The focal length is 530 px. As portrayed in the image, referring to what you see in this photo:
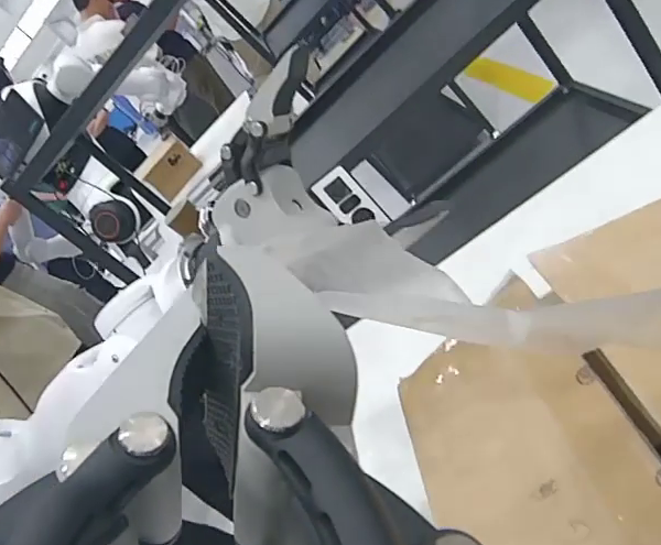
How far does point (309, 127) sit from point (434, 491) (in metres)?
0.755

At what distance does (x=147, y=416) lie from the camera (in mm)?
81

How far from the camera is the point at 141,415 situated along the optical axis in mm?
80

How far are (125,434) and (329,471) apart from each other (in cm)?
3.1

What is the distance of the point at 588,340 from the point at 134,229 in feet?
3.992

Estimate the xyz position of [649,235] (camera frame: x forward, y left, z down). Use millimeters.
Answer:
(329, -178, -19)

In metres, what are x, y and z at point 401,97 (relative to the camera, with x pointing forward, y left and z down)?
(0.751, -0.095, -0.234)

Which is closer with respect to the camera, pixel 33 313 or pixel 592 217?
pixel 592 217

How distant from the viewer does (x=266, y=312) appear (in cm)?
10.0

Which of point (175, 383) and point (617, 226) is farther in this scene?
point (617, 226)

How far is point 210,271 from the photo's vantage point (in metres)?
0.115

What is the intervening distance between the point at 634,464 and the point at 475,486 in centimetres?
8.7

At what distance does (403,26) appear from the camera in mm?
928

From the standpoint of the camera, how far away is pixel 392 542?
70 millimetres

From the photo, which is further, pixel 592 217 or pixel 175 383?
pixel 592 217

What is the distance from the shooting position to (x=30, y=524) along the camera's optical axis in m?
0.064

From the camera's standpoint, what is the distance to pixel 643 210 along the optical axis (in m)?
0.343
